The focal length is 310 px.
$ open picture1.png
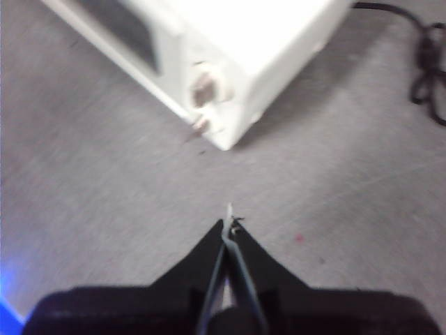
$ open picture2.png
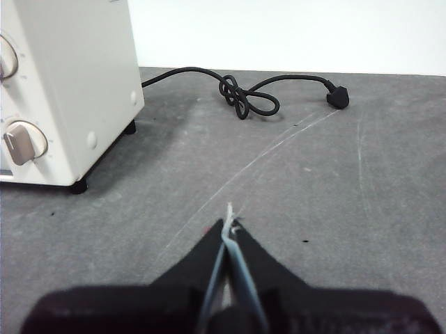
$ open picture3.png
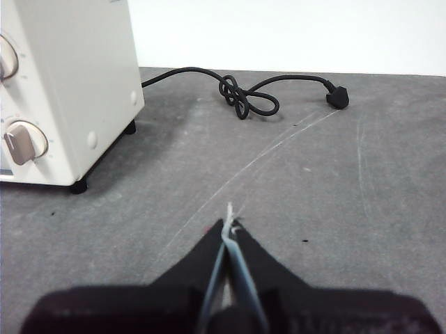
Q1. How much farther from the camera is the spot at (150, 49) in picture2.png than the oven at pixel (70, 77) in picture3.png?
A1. 43.7cm

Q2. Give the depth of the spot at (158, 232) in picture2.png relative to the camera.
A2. 29.4cm

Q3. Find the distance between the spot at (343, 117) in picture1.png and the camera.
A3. 42.3cm

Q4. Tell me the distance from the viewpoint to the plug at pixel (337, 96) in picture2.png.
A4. 52.5cm

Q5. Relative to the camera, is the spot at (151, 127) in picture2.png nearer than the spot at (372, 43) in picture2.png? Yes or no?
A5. yes

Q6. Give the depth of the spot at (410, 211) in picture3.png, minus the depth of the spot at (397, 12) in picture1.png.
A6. -15.6cm

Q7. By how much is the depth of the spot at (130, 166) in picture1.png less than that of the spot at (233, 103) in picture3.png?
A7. 17.1cm

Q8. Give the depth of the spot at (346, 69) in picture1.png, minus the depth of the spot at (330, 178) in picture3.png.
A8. 7.5cm

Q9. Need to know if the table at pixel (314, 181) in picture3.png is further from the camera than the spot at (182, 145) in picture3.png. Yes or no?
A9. no

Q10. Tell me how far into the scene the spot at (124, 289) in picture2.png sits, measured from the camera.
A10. 5.6cm

